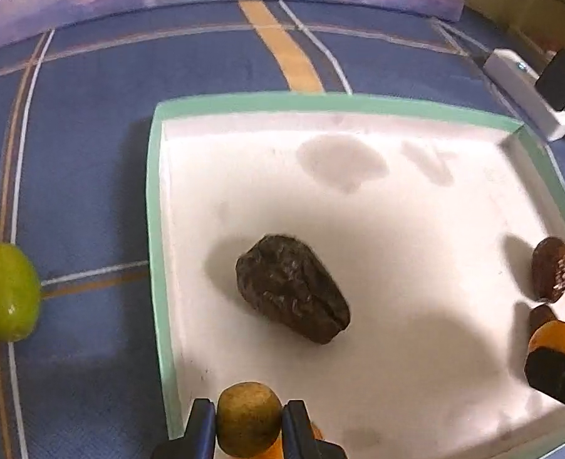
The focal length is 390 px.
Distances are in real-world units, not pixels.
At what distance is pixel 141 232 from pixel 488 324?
0.21 m

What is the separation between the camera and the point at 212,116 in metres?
0.23

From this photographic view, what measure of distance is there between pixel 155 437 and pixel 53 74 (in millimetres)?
287

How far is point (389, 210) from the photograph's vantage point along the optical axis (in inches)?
9.08

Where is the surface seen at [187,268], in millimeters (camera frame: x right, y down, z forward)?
(-48, 19, 188)

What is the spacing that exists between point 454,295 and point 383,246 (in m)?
0.05

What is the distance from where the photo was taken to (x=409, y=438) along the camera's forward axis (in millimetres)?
161

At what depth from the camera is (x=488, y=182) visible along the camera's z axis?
26.7 centimetres

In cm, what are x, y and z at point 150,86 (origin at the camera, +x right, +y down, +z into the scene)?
(-9.3, -11.0, 25.8)

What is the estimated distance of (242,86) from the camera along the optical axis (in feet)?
0.87

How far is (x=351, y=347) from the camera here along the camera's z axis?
0.18m

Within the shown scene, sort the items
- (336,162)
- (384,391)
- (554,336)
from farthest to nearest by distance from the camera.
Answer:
(336,162) → (384,391) → (554,336)

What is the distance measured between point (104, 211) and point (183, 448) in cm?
15.7

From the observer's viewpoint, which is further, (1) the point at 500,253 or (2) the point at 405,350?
(1) the point at 500,253

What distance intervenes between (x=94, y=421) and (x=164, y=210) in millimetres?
114

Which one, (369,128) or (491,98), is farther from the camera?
(491,98)

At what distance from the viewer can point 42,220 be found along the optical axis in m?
0.19

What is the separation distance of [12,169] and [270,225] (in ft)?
0.57

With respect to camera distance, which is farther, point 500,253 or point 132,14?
point 132,14

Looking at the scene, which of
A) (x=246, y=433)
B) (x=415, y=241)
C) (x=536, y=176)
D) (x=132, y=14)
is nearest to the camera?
(x=246, y=433)

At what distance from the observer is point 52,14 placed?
0.30 meters

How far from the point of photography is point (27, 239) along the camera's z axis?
185 millimetres

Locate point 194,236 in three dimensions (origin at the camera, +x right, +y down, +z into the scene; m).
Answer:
(-0.046, 0.003, 0.199)
